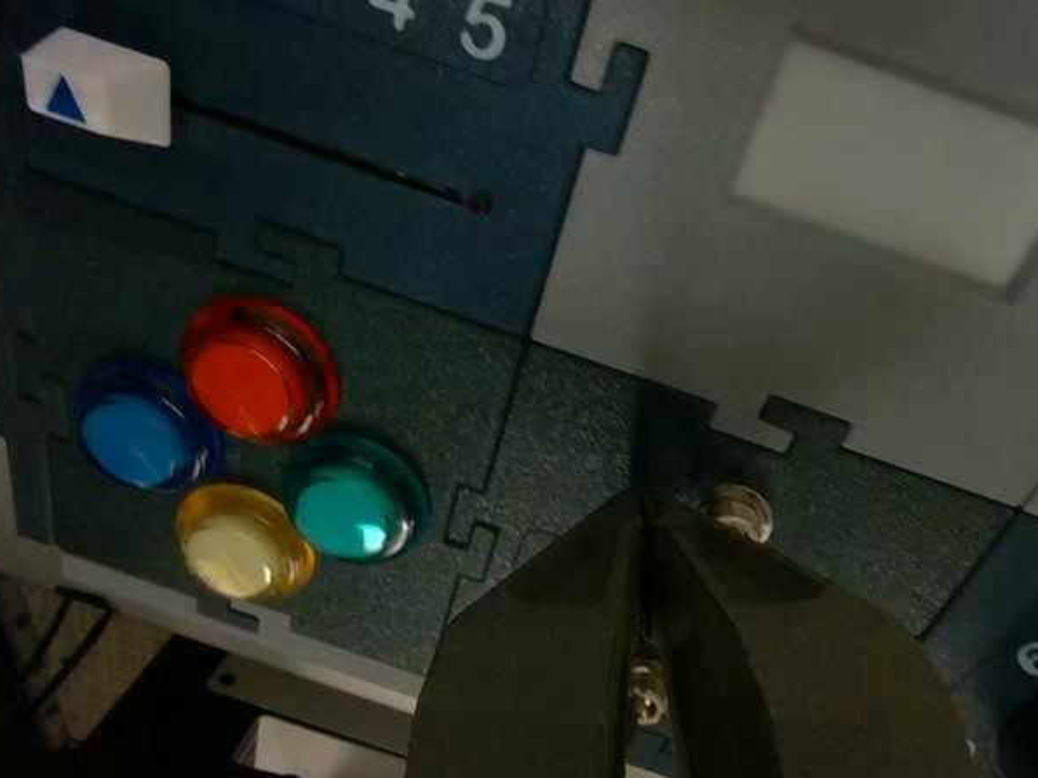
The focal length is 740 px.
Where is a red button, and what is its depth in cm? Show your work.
Position in the image: (256, 354)
Edge pixels: (185, 369), (335, 369)
Span in pixels = 335 − 185 = 150 px
Physical span ≈ 2.8 cm
Distance = focal length × physical span ÷ span in pixels = 740 × 2.8 ÷ 150 = 13.8 cm
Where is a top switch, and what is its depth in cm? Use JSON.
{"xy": [96, 86], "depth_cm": 11.3}
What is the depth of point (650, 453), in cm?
14.6
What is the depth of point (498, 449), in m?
0.150
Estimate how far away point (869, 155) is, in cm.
11.5
